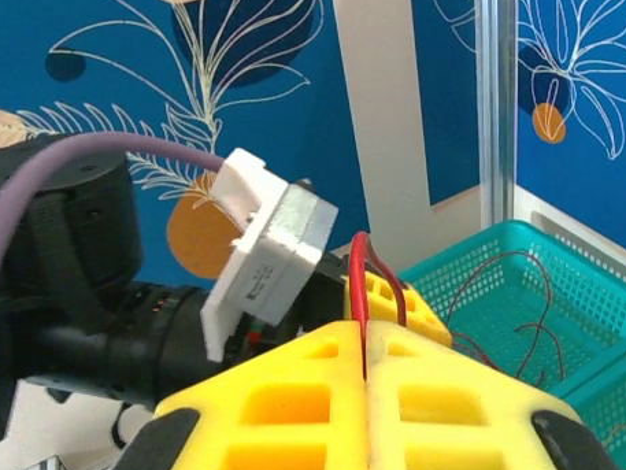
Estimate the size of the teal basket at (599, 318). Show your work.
Real span ~ 25.9 cm
Opposite edges: (447, 250), (614, 360)
Apparent span = sqrt((614 - 447)**2 + (360 - 250)**2) = 200 px
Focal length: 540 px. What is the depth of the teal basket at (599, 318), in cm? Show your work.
Distance = focal length * real span / apparent span = 540 * 25.9 / 200 = 69.9 cm
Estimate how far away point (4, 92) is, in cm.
51.3
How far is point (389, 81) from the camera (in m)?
0.721
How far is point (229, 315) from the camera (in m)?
0.224
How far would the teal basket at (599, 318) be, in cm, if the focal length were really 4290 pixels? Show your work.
Distance = focal length * real span / apparent span = 4290 * 25.9 / 200 = 555.6 cm
